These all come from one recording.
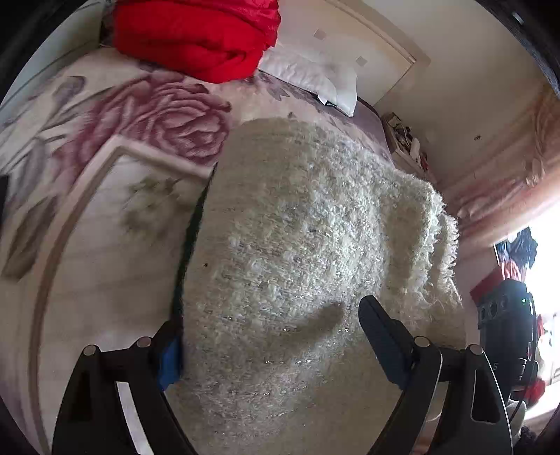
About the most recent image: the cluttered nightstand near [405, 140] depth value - 109.3 cm
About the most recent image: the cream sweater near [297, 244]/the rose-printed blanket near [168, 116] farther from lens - the rose-printed blanket
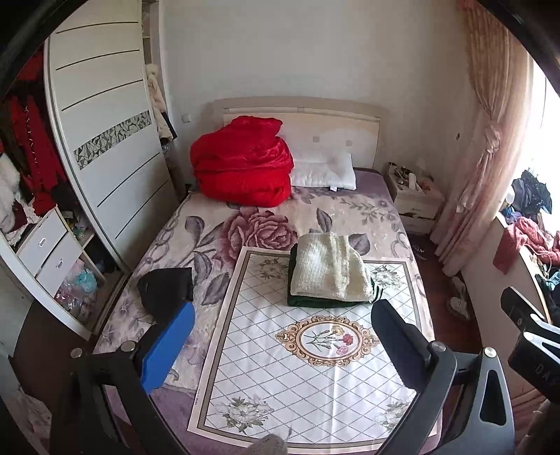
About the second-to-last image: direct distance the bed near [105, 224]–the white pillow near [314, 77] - 94.6 cm
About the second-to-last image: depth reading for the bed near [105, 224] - 25.6 cm
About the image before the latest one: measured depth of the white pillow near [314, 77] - 74.1 cm
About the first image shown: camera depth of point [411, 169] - 113.8 cm
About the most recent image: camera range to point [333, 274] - 79.6 cm
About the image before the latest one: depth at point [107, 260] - 24.0 cm
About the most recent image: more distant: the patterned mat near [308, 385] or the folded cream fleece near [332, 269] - the folded cream fleece
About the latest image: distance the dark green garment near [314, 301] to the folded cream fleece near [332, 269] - 14.7 cm
